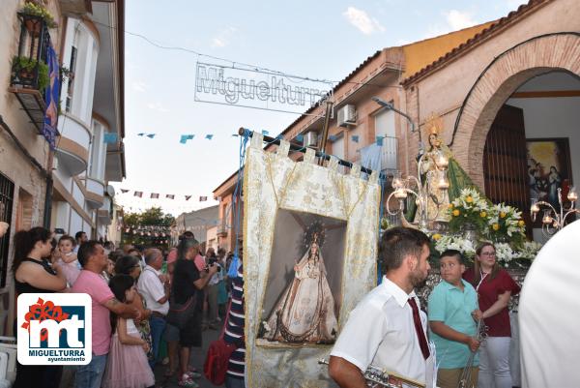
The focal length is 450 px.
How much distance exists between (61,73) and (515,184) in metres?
10.6

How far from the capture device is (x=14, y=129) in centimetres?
655

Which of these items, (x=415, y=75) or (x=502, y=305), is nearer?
(x=502, y=305)

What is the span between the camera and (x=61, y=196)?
11297 millimetres

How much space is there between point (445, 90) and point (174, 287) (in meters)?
9.03

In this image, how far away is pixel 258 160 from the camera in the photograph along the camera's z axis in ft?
10.5

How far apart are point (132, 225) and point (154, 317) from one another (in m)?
44.2

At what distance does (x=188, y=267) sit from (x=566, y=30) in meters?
8.06

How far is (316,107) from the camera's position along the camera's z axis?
18172 millimetres

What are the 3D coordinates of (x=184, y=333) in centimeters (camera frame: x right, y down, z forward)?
(-133, 175, 560)

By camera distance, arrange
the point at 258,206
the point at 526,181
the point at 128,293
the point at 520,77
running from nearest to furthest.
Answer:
the point at 258,206, the point at 128,293, the point at 520,77, the point at 526,181

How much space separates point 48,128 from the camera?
7113 mm

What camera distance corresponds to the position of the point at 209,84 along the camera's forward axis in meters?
10.7

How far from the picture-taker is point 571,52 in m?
8.12

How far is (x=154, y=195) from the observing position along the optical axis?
71.8 feet

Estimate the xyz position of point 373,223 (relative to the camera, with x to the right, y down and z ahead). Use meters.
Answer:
(0.78, 0.28, 4.16)

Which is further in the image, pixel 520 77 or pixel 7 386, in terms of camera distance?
pixel 520 77

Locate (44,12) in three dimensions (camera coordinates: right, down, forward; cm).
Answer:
(-367, -272, 667)

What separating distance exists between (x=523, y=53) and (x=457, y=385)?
26.0 feet

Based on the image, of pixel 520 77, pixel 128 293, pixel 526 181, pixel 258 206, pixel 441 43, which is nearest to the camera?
pixel 258 206

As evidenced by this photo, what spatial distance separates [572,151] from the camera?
12.0m

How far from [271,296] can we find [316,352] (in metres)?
0.64

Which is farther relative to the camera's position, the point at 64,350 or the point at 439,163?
the point at 439,163
